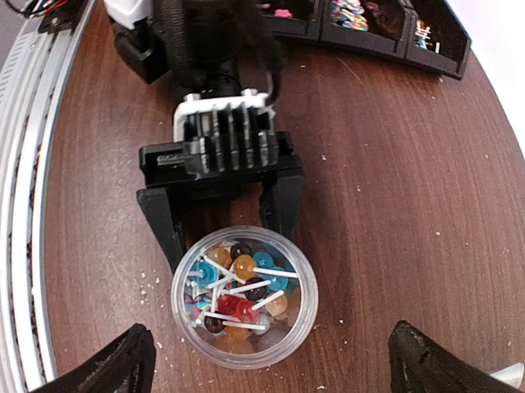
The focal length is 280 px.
**Exercise: find the lateral displacement from the fingertips to the black three-part tray at <390, 38>. Reply in plain English.**
The sideways correction needed to align the end effector with the black three-part tray at <390, 38> is 16.1 centimeters to the right.

**gripper pushed 53 centimeters where it points... still short of the black three-part tray at <390, 38>? Write 1 for yes and 0 for no.**
0

